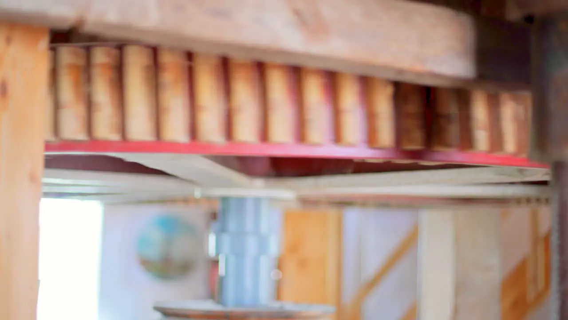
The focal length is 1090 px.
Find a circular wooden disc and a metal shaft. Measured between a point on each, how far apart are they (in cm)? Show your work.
Circular wooden disc: at (242, 312), depth ≈ 428.4 cm
Metal shaft: at (247, 251), depth ≈ 449.8 cm
Difference in the image plane ≈ 22.2 cm
Depth difference = 449.8 − 428.4 = 21.4 cm
Distance = √(difference in the image plane² + depth difference²) = √(22.2² + 21.4²) = 30.8 cm
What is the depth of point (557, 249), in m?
2.875
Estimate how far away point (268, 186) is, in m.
4.554
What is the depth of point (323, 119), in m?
3.179
